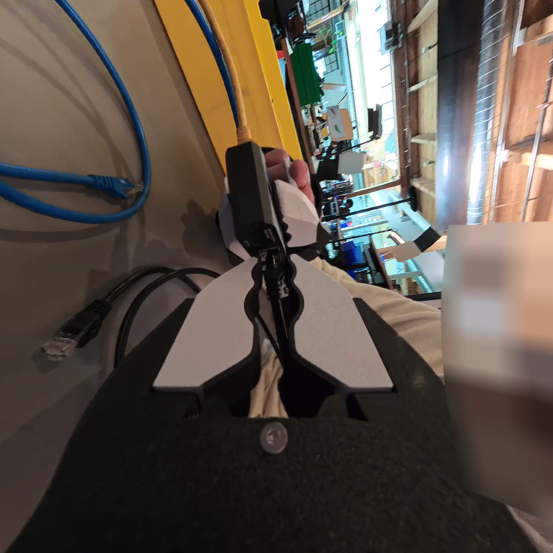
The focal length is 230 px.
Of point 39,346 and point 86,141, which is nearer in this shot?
point 39,346

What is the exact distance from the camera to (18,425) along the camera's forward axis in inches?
4.36

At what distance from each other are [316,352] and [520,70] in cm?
495.5

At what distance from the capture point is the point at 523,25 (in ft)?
8.82

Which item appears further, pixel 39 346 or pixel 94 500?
pixel 39 346

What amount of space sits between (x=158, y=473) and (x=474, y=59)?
4.90 m

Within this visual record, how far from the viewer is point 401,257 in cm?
252.9

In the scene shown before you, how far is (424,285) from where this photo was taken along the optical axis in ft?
14.75

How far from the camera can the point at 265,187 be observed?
0.393 feet

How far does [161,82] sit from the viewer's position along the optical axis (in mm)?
260

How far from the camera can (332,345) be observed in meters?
0.07

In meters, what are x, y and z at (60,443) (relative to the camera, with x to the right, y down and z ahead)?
(-0.115, 0.089, 0.124)

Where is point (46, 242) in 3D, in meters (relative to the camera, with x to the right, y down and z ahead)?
(-0.132, -0.020, 0.133)

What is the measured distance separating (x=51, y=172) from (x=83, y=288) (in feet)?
0.23

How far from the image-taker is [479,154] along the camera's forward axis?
122.34 inches

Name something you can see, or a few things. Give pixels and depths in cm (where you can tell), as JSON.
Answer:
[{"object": "beige table", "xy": [60, 90], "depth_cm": 15.5}, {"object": "switch", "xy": [250, 194], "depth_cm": 11.6}, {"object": "yellow board", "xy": [209, 75], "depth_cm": 29.4}, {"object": "loose blue plug", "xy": [119, 185], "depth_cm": 17.5}, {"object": "yellow cord", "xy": [244, 134]}, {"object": "loose black plug", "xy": [68, 335], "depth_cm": 13.0}]

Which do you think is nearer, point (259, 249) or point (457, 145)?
point (259, 249)

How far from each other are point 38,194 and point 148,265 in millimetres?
80
